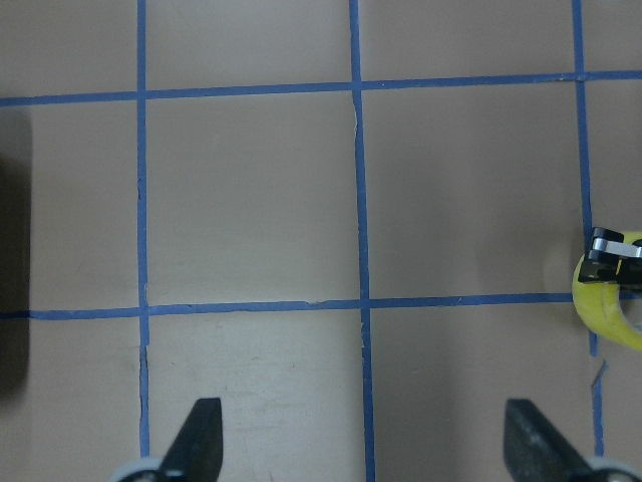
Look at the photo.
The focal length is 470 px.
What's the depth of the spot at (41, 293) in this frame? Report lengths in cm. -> Its depth is about 51.1 cm.
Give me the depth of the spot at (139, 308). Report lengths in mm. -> 507 mm, roughly.
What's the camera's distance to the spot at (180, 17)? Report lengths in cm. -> Maybe 52.3 cm.
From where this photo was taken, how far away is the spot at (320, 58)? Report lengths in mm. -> Around 516 mm.
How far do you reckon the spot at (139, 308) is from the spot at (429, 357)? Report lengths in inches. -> It comes to 12.5 in.
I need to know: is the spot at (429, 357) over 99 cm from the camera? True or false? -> false
